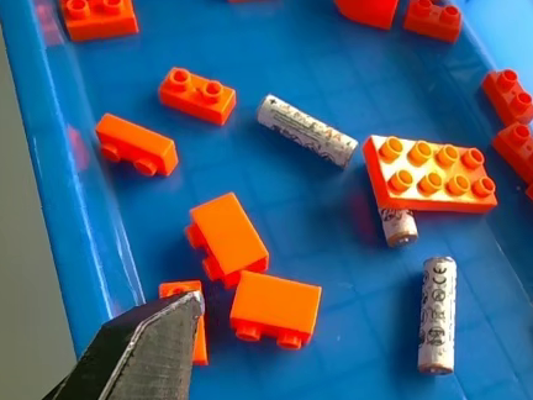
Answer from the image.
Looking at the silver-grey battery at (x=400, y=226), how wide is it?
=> It's about 1.3 centimetres across.
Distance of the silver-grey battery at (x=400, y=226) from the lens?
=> About 19.4 centimetres.
